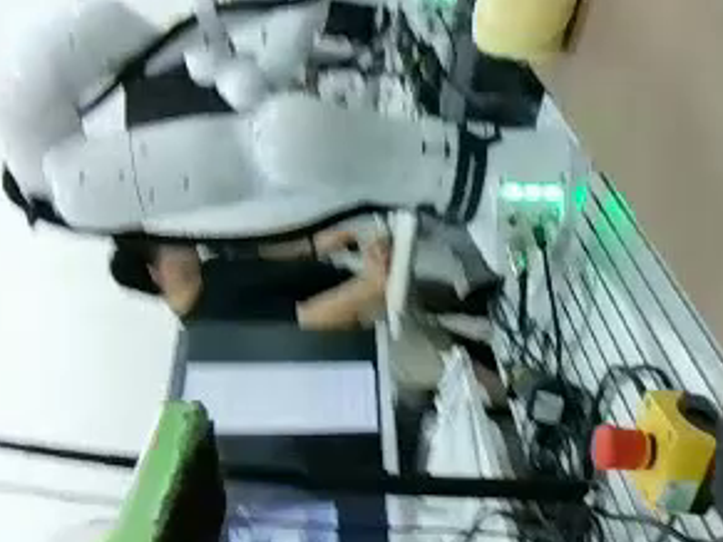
Operator: From where this photo was taken, how far away is the spot at (262,145) (inches)?
Robot: Roughly 41.1 inches from the viewpoint.
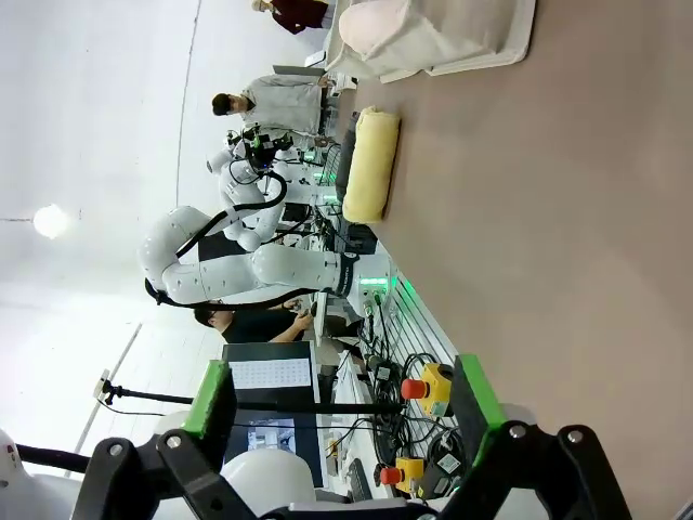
Operator: From where this photo was taken, how far away is the spot at (35,88) (inches)?
Robot: Roughly 132.5 inches from the viewpoint.
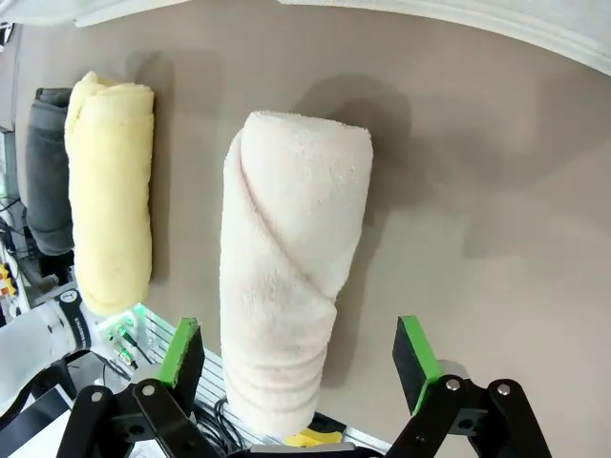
Operator: From where this photo was taken, how far away is the spot at (416,299) (inches)?
Robot: Roughly 8.3 inches from the viewpoint.
